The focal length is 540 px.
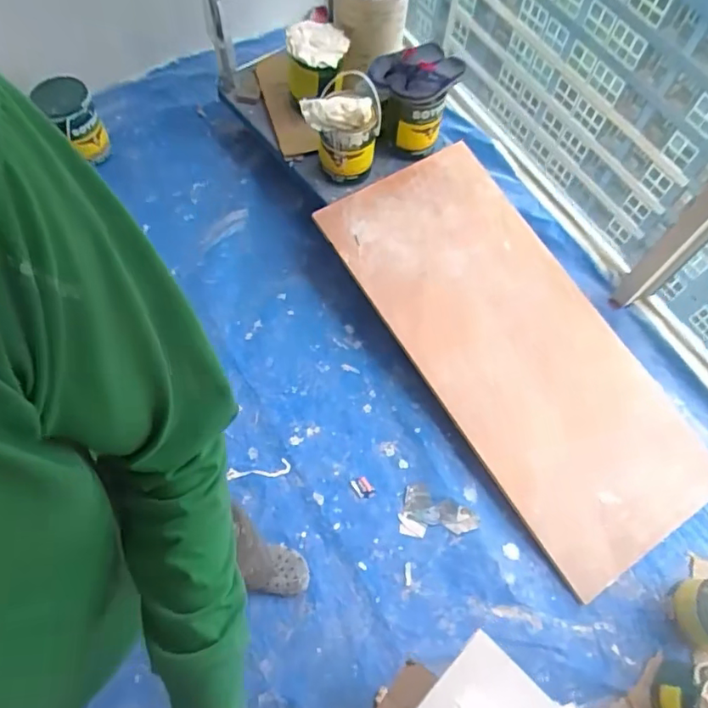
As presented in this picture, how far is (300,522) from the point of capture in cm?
139.4

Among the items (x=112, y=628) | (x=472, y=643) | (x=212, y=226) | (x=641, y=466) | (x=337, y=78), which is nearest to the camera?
(x=112, y=628)

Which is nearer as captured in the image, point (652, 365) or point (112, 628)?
point (112, 628)

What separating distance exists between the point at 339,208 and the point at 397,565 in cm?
98.3

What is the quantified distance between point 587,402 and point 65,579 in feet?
4.533

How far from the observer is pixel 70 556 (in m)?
0.307

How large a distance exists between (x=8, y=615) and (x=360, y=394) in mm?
1280

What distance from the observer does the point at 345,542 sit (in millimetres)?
1372

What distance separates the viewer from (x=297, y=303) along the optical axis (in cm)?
167.7

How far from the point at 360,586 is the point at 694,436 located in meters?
0.986

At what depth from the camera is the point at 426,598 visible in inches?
51.75

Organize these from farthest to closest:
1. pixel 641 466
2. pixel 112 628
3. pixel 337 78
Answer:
1. pixel 337 78
2. pixel 641 466
3. pixel 112 628

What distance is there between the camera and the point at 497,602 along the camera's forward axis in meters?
1.314

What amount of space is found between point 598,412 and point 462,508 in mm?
449

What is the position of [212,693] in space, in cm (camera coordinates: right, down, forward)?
(-9.4, 22.6, 35.5)

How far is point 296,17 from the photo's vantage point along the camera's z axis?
80.18 inches

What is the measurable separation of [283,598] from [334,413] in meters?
0.496

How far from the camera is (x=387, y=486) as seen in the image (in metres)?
1.435

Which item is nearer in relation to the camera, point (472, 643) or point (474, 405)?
point (472, 643)

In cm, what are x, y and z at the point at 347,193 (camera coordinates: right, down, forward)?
(-1.7, -49.6, 169.8)

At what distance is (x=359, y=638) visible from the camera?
1.280 meters

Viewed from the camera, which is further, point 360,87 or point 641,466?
point 360,87

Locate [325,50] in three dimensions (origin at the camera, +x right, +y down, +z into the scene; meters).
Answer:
(-0.083, -0.906, 1.657)
